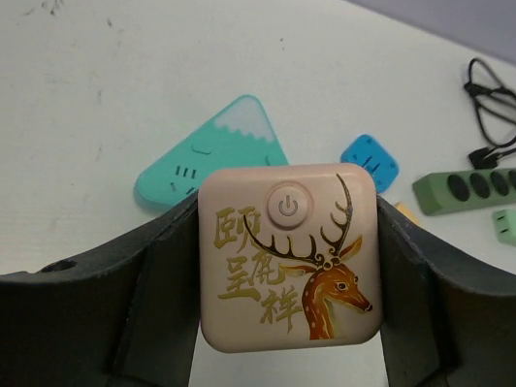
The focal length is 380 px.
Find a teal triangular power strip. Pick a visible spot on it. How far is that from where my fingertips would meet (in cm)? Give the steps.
Where the fingertips would meet: pixel (293, 201), depth ~ 14.9 cm
Teal triangular power strip: pixel (238, 139), depth ~ 33.6 cm
Forward = object depth - fingertip depth = 33.6 - 14.9 = 18.7 cm
Right of the fingertips ~ -5.7 cm
Down from the fingertips ~ -3.3 cm
Straight-line distance = sqrt(forward**2 + right**2 + down**2) = sqrt(18.7**2 + (-5.7)**2 + (-3.3)**2) = 19.8 cm
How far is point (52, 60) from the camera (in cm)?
33.2
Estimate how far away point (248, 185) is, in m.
0.119
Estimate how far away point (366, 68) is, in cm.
54.7
